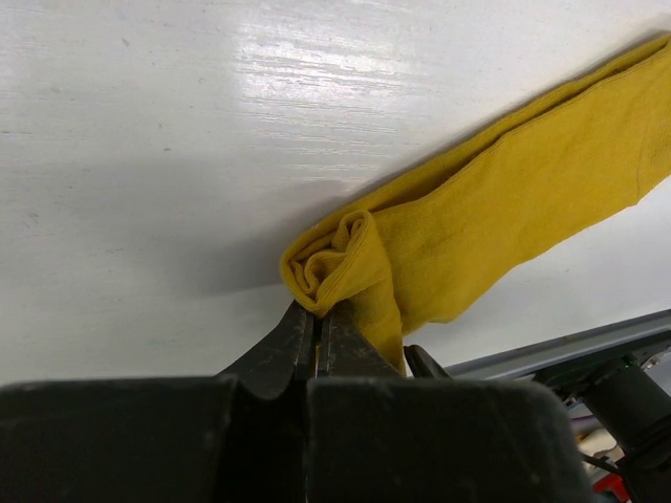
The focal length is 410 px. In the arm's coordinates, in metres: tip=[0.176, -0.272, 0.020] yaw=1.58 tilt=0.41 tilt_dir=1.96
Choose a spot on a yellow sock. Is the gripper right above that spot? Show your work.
Yellow sock: at (494, 199)
Going straight down, the gripper lands at: (310, 278)
Gap right in the picture ≈ 0.074 m
Gap up in the picture ≈ 0.021 m
Picture right, in the arm's axes = (cos(yaw), sin(yaw)) = (cos(1.58), sin(1.58)) = (-0.009, 1.000)
Picture up, in the arm's axes = (-sin(yaw), cos(yaw)) = (-1.000, -0.009)
Move = gap right × picture right + gap up × picture up = 0.074 × (-0.009, 1.000) + 0.021 × (-1.000, -0.009) = (-0.022, 0.074) m
Goal = tip + move = (0.176, -0.272) + (-0.022, 0.074) = (0.154, -0.198) m
Distance to move = √((-0.022)² + 0.074²) = 0.077 m
Lined up (within 0.02 m)? 0.077 ≥ 0.02, so no
